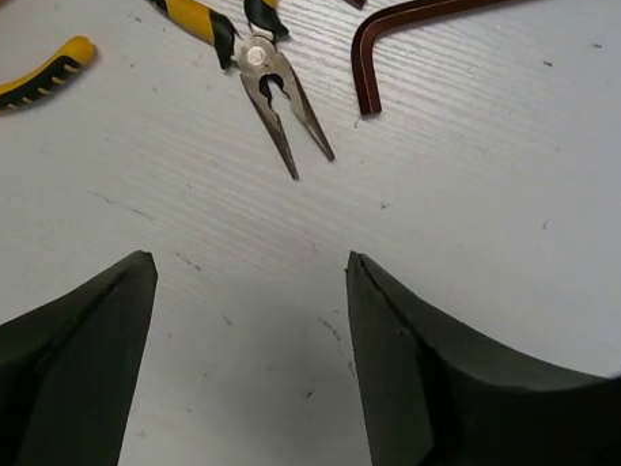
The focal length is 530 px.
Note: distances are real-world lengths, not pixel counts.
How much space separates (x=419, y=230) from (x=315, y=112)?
2.98 inches

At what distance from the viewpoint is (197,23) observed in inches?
9.54

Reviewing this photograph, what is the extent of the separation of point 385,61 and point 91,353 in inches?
7.82

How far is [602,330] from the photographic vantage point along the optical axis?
26.2 centimetres

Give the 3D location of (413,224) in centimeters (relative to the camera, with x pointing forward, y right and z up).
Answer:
(26.1, 4.9, 0.4)

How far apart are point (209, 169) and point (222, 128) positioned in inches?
0.84

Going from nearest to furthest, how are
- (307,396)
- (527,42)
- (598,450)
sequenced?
(598,450) < (527,42) < (307,396)

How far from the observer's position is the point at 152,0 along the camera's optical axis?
0.244 meters

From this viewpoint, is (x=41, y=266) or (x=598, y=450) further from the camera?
(x=41, y=266)

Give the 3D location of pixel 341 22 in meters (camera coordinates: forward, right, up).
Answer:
(0.249, 0.015, 0.100)

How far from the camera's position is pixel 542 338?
0.868ft

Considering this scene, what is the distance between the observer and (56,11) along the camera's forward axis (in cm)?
25.7

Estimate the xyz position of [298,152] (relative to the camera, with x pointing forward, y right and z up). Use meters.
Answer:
(0.260, -0.006, 0.039)

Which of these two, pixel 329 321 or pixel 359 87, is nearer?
pixel 359 87

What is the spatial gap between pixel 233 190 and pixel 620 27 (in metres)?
0.192

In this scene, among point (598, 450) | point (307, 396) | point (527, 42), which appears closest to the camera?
point (598, 450)

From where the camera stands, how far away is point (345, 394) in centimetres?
27.6

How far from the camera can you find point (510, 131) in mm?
251

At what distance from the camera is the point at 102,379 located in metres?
0.107

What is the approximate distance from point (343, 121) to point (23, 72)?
16.8 cm

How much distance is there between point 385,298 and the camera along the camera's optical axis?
0.111 meters

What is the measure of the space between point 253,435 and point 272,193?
12.8 cm
